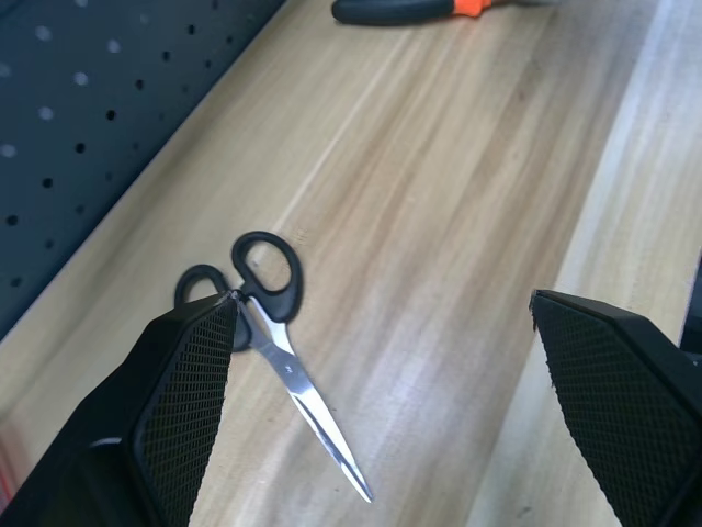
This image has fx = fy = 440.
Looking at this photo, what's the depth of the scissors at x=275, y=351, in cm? The depth is 20.0 cm.
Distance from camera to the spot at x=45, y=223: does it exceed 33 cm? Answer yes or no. no
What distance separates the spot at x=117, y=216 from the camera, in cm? I'd say 24.4 cm.
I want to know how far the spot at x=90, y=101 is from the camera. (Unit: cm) That's 21.4 cm.
